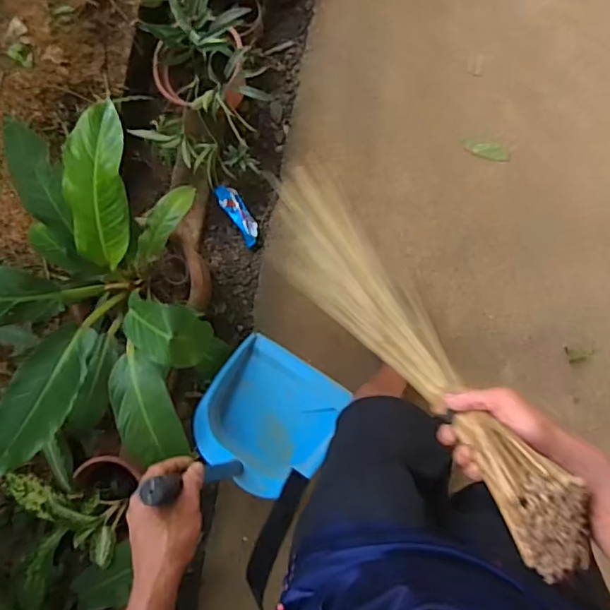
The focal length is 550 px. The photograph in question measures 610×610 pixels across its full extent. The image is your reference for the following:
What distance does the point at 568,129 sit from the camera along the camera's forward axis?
1219 mm

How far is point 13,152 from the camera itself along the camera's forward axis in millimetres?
954

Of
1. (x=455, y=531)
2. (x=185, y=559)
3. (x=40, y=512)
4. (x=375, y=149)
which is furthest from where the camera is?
(x=375, y=149)

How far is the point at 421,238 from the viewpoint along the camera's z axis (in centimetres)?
129.1

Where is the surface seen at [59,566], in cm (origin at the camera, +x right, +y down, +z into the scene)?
(-60.5, 64.5, 134.6)

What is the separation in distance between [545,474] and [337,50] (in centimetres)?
115.5

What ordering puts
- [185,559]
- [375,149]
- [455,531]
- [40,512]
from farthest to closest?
[375,149] > [40,512] > [455,531] > [185,559]

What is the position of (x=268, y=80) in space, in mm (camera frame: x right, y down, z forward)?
(-91, -560, 1359)

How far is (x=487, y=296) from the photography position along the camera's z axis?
127.0 cm

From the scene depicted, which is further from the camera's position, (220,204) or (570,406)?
(220,204)

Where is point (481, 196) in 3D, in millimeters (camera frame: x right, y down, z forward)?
(410, -252, 1270)

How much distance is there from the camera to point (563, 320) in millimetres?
1233

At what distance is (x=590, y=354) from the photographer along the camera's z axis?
1228mm

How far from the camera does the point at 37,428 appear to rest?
948mm

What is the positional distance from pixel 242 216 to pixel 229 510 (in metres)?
0.730

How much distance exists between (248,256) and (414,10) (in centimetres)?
70.0

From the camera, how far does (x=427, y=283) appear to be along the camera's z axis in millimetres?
1295

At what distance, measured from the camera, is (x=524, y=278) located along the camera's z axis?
1247 millimetres

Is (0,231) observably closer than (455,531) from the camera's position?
No

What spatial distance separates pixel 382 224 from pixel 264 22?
585mm

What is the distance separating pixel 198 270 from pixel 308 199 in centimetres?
35.5

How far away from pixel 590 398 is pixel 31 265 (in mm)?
1363

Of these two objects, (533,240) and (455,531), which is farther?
(533,240)
